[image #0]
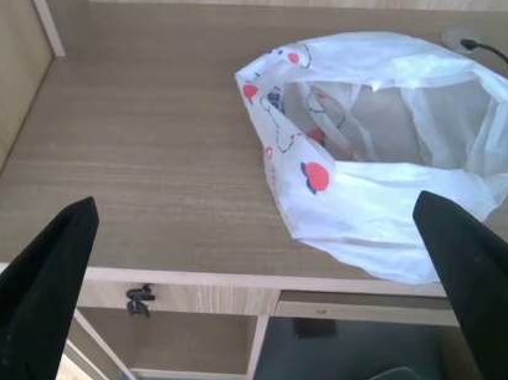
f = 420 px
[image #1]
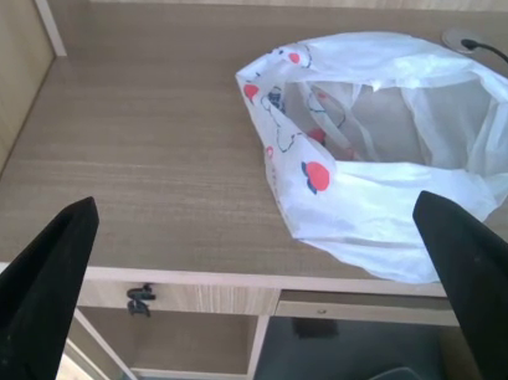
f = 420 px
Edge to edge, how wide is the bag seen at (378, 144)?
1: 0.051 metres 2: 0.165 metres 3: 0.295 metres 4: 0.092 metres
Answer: 3
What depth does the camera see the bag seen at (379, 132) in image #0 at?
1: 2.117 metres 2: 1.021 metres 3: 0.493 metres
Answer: 3
